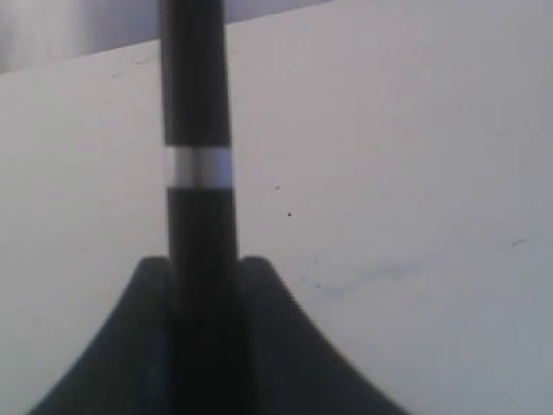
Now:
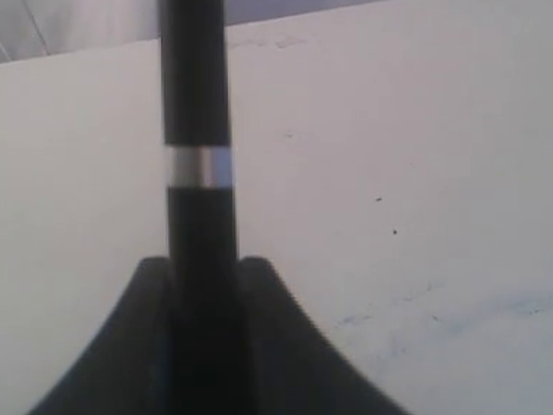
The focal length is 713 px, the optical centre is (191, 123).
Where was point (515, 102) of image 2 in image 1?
[400, 95]
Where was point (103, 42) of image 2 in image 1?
[44, 64]
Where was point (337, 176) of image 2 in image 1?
[244, 170]
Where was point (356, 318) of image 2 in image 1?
hidden
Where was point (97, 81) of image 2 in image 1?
[33, 99]
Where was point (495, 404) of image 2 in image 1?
[365, 355]
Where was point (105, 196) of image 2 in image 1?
[35, 202]
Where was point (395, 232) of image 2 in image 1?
[291, 216]
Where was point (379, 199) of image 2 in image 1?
[279, 187]
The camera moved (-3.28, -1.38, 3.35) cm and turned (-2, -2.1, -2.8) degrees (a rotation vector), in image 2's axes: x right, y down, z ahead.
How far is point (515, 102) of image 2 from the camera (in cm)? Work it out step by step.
Match in image 1: (400, 95)
Lens distortion: small
Without the rotation = (400, 95) rotated by (2, 2.1, 2.8) degrees = (431, 81)
Shift in x = 431 - 515 = -84 px
Pixels from centre = 431 - 191 = 240 px
Depth = (focal length * move right - pixels from centre * move ahead) / shift = (713 * (-3.28) - 240 * 3.35) / (-84) = (-2338.64 - 804) / (-84) = -3142.64 / (-84) = 37.4 cm
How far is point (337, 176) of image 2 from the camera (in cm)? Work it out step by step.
Match in image 1: (244, 170)
Lens distortion: small
Without the rotation = (244, 170) rotated by (2, 2.1, 2.8) degrees = (268, 148)
Shift in x = 268 - 337 = -69 px
Pixels from centre = 268 - 191 = 77 px
Depth = (focal length * move right - pixels from centre * move ahead) / shift = (713 * (-3.28) - 77 * 3.35) / (-69) = (-2338.64 - 257.95) / (-69) = -2596.59 / (-69) = 37.6 cm
